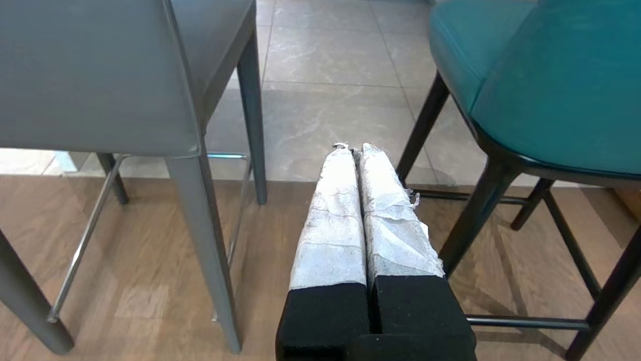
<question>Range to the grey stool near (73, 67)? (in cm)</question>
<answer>33 cm</answer>
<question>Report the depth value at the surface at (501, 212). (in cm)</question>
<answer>109 cm</answer>
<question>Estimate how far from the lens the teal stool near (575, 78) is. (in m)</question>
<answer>0.33 m</answer>
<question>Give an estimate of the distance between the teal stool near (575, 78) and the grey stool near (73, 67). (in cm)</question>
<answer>46 cm</answer>
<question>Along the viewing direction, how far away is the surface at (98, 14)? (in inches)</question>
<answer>12 in</answer>
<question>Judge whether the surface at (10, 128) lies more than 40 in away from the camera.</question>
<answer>no</answer>
